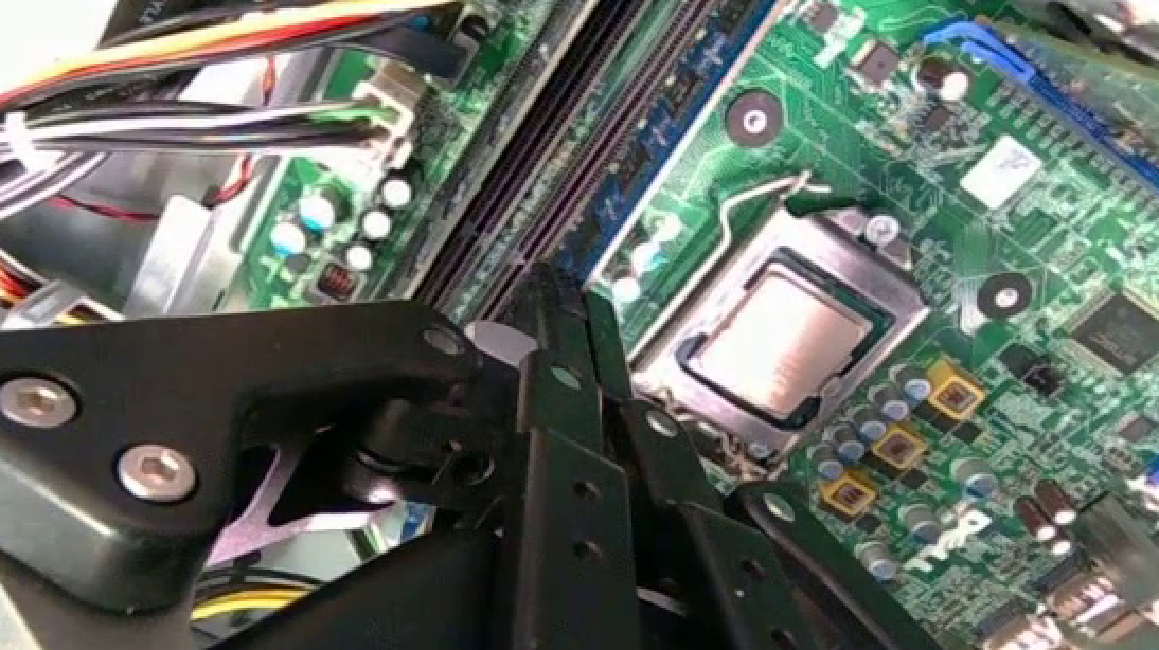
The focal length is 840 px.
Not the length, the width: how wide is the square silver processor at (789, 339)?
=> Somewhere near 0.033 metres.
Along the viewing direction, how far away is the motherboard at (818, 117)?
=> Roughly 0.175 metres from the viewpoint.
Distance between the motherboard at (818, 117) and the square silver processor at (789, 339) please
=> Close to 0.050 metres.
